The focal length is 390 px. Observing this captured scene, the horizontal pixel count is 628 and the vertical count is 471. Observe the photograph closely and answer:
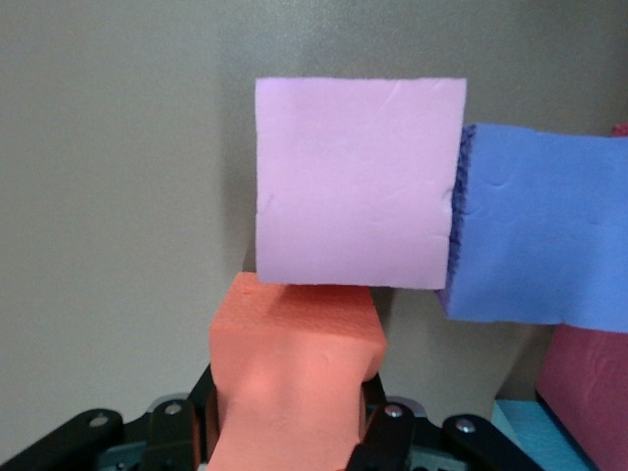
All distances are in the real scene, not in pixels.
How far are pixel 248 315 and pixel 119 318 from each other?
0.340 feet

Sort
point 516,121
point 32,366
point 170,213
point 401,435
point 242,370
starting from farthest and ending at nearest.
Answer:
point 32,366 → point 170,213 → point 516,121 → point 242,370 → point 401,435

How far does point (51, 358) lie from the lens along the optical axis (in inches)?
8.04

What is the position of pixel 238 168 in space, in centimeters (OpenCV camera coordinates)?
(-3.3, -3.0, 17.4)

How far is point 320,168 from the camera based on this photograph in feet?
0.370

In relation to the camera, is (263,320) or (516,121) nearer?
(263,320)

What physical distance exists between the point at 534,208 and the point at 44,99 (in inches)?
7.91

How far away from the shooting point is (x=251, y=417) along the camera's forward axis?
0.128m

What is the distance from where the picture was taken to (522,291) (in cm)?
11.5

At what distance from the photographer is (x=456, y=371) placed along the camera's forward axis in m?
0.186

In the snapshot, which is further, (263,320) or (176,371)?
(176,371)

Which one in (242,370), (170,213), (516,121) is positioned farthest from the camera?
(170,213)

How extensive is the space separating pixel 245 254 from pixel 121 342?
0.273 feet

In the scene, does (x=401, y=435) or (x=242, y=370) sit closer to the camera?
(x=401, y=435)

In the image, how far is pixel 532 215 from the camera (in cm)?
11.1

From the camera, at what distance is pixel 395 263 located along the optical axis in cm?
11.7

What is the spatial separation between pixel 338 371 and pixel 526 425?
0.106 m

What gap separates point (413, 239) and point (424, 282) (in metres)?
0.014

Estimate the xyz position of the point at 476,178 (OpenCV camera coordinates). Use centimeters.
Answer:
(4.6, -1.6, 11.0)

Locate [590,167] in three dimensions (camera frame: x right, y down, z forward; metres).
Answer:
(0.077, -0.019, 0.107)

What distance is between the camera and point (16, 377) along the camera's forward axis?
0.209 m

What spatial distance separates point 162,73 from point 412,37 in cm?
10.6

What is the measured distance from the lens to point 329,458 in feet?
0.432
